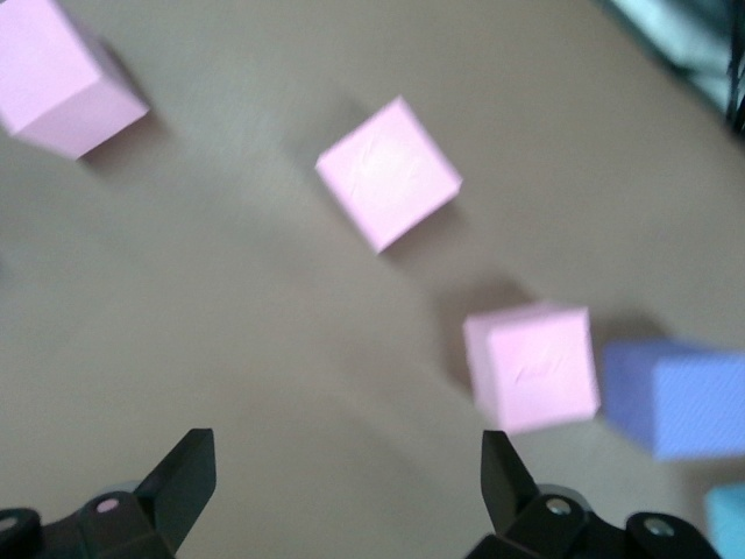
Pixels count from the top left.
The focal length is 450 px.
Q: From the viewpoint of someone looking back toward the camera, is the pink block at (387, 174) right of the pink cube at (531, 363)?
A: Yes
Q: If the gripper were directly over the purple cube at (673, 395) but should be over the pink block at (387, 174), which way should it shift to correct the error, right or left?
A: Left
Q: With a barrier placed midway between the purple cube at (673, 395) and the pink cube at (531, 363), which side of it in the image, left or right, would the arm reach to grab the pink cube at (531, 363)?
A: Left
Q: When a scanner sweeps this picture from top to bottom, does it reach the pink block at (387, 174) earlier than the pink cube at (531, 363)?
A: Yes
